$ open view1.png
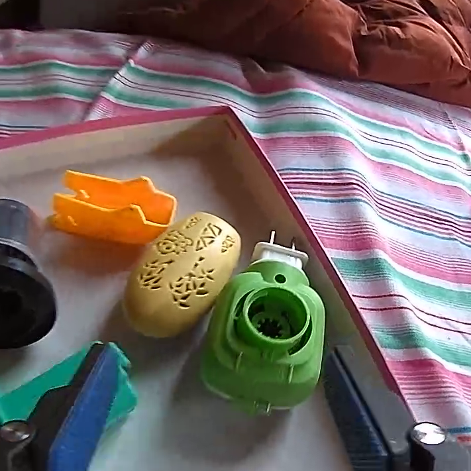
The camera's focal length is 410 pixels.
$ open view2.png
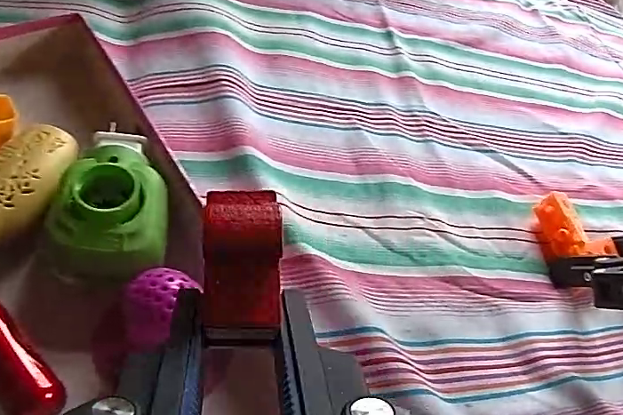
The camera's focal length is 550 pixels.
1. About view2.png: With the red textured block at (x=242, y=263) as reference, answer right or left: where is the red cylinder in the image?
left
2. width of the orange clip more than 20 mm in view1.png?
yes
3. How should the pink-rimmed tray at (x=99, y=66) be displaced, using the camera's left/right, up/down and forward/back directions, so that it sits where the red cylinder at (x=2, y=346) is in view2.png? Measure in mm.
left by 7; down by 126; back by 131
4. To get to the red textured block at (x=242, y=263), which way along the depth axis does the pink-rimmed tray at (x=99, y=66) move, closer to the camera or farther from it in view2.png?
closer
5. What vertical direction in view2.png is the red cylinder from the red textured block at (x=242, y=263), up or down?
down
